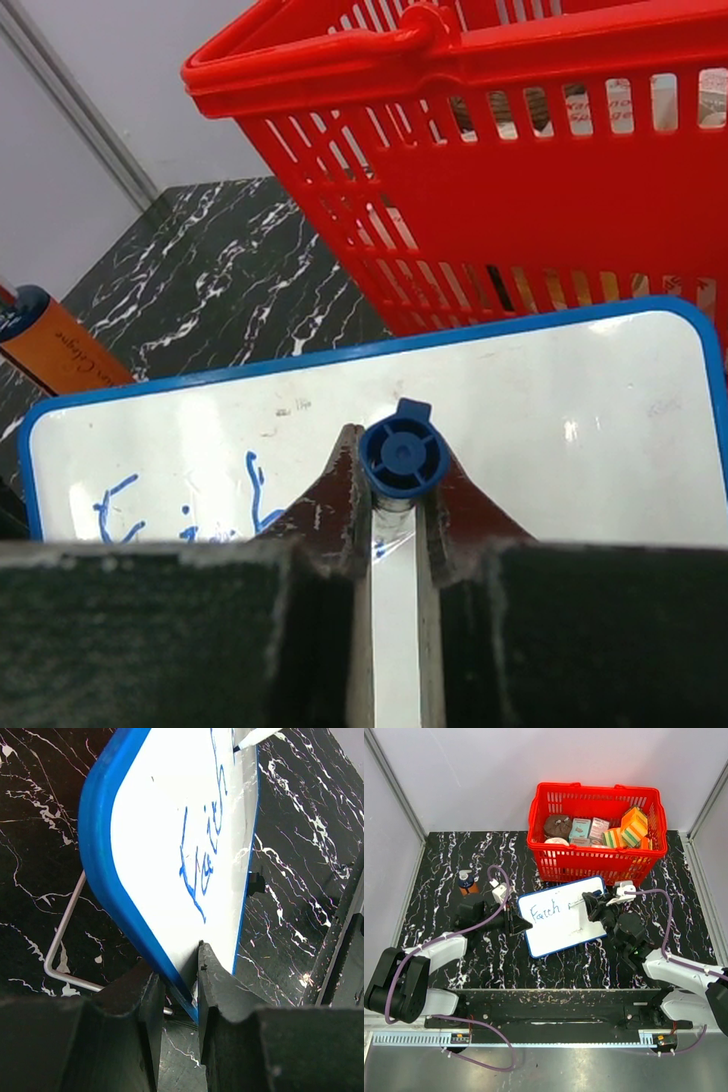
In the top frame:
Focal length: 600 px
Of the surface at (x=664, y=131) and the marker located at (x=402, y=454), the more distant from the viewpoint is the surface at (x=664, y=131).
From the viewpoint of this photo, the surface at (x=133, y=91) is 75 centimeters away.
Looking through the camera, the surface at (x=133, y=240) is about 79 centimeters away.
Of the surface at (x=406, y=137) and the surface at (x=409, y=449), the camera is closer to the surface at (x=409, y=449).
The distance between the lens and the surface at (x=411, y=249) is 34 centimeters.
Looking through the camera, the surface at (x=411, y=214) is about 31 centimeters away.
